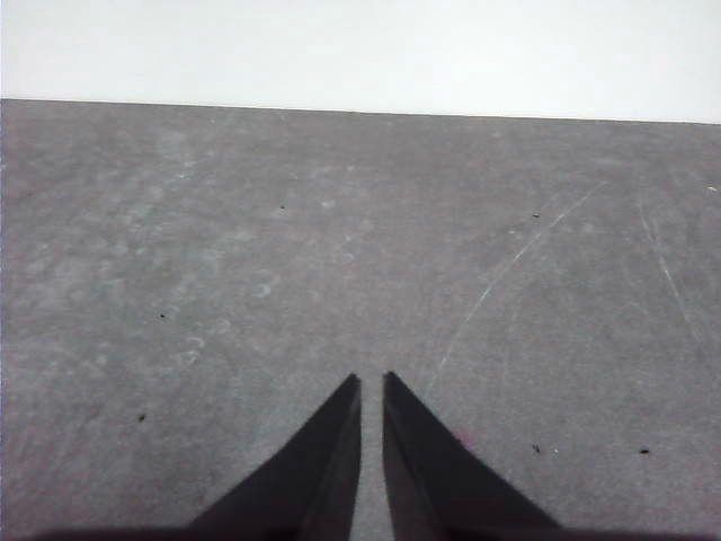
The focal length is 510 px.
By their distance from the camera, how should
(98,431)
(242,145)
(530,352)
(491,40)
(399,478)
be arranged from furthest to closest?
1. (491,40)
2. (242,145)
3. (530,352)
4. (98,431)
5. (399,478)

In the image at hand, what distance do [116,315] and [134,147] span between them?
30.7cm

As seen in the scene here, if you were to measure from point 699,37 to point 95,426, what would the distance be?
2.405 feet

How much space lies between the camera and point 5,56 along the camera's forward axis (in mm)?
669

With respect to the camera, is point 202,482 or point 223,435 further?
point 223,435

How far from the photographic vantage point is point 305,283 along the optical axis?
0.359m

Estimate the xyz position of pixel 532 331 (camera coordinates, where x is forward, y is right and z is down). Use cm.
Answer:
(32.3, 10.3, 4.0)

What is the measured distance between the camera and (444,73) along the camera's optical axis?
0.653 metres

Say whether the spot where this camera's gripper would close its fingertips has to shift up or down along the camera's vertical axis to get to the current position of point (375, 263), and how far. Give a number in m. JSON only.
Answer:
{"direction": "up", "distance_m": 0.034}

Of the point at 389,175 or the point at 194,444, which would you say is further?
the point at 389,175

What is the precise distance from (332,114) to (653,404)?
0.537 meters

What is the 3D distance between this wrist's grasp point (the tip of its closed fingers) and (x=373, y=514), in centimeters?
12.2

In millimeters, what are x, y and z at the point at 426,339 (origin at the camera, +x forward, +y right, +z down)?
(313, 35, 44)

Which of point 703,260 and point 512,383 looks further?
point 703,260

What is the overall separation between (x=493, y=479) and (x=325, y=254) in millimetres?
323

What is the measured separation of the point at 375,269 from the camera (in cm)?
37.7

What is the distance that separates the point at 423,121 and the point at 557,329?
0.422 meters

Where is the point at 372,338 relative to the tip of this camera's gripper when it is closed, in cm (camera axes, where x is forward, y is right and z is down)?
(19.0, 0.1, 1.4)

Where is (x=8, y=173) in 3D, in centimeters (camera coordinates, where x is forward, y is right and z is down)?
(49.6, -35.2, -9.4)

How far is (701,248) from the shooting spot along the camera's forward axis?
0.415 metres

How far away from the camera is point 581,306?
346mm

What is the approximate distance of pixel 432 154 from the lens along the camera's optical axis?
0.572 m

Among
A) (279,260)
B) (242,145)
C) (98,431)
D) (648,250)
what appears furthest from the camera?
(242,145)

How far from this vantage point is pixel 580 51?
628mm

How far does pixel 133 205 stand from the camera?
1.470 feet

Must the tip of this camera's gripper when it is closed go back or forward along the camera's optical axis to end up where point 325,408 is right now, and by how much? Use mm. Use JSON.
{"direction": "back", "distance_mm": 21}

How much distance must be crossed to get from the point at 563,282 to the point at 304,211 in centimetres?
22.3
